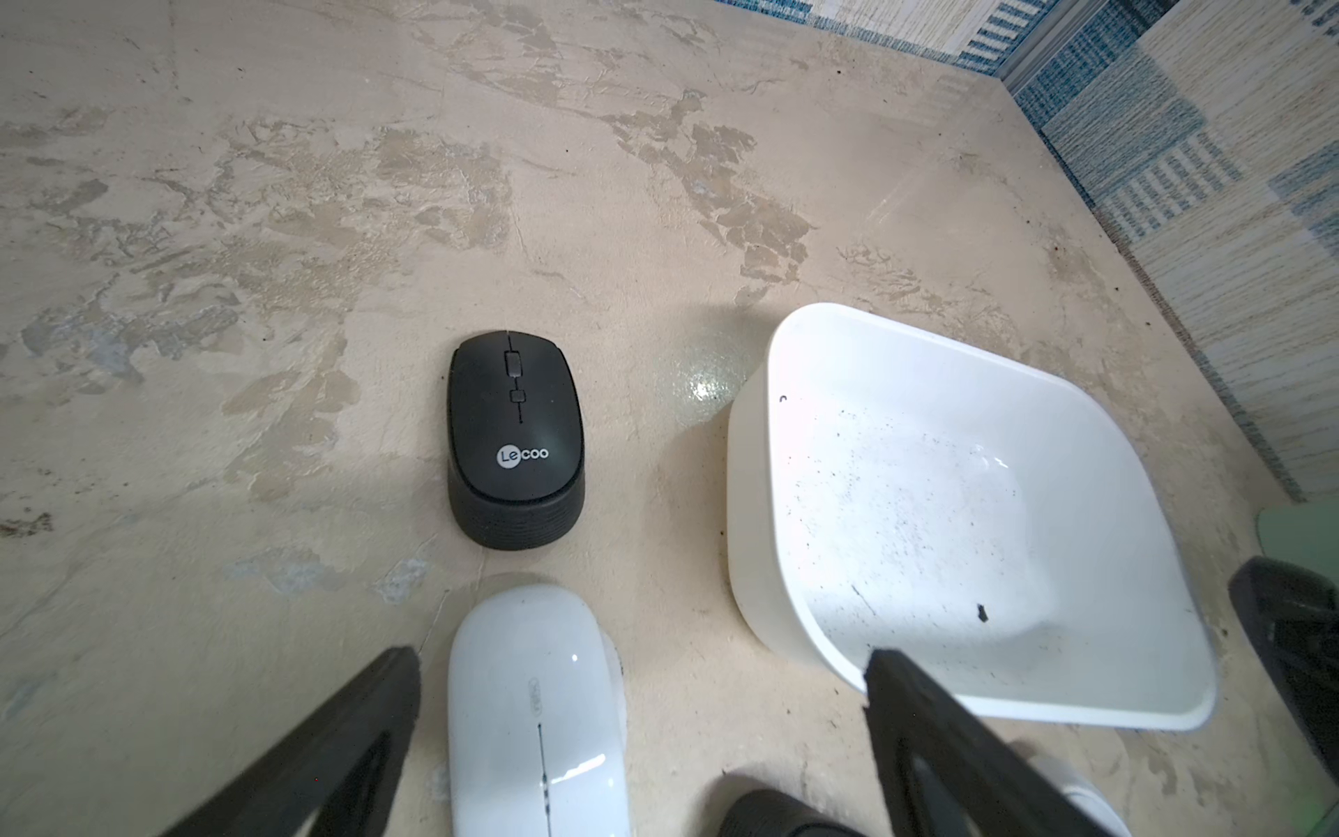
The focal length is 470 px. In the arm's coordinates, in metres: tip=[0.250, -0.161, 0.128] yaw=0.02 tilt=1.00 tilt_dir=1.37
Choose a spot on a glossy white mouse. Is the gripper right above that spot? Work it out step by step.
Glossy white mouse: pixel (536, 709)
Where the gripper would land: (574, 674)
Offset right in the image ≈ -0.012 m
Offset up in the image ≈ -0.010 m
Image right, in the arm's axes = (cos(yaw), sin(yaw)) = (cos(0.02), sin(0.02)) = (1.000, 0.020)
Image up, in the arm's axes = (-sin(yaw), cos(yaw)) = (-0.020, 1.000)
Move = offset right × image right + offset up × image up = -0.012 × (1.000, 0.020) + (-0.010) × (-0.020, 1.000) = (-0.012, -0.010) m
Goal = tip + move = (0.250, -0.161) + (-0.012, -0.010) = (0.238, -0.171) m
Distance to move = √((-0.012)² + (-0.010)²) = 0.016 m
Lined up (within 0.02 m)? 0.016 < 0.02, so yes
